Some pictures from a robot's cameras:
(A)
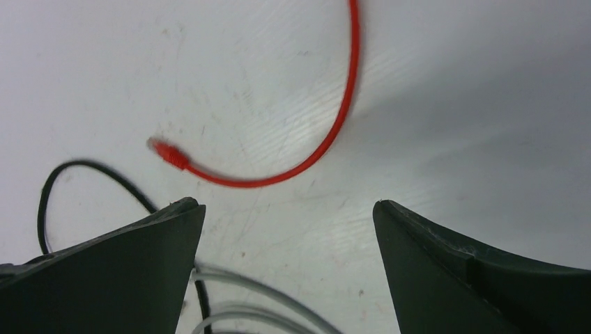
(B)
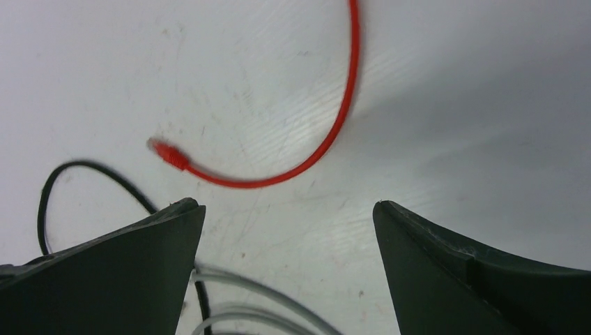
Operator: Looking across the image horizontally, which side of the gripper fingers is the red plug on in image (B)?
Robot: Left
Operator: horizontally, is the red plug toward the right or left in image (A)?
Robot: Left
